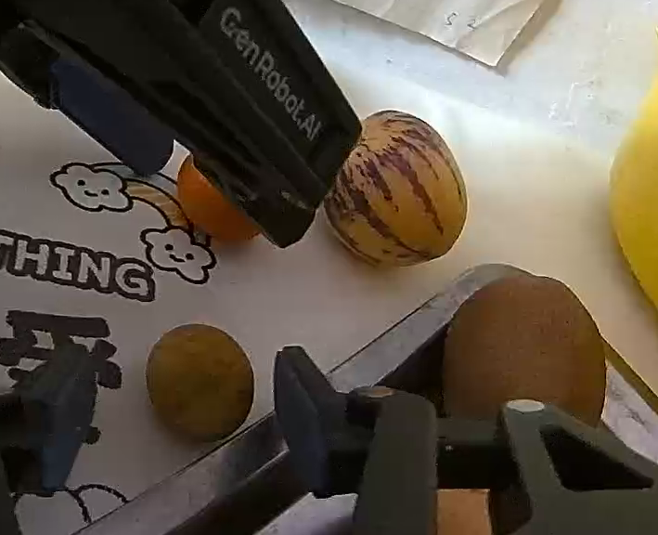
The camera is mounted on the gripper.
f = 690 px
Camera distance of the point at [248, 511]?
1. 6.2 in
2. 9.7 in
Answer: 1
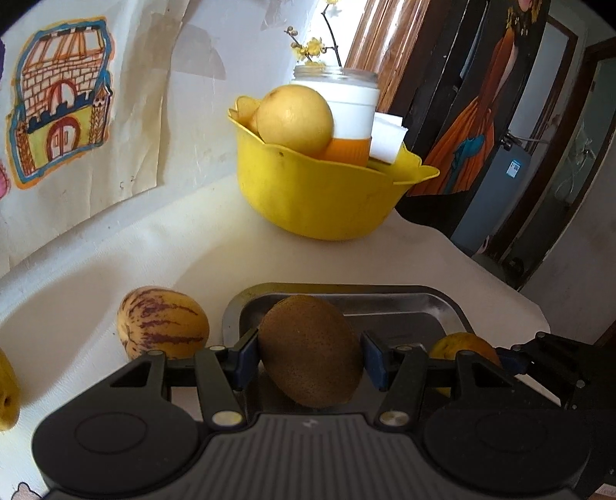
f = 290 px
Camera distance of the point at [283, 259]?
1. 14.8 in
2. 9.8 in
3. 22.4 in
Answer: 2
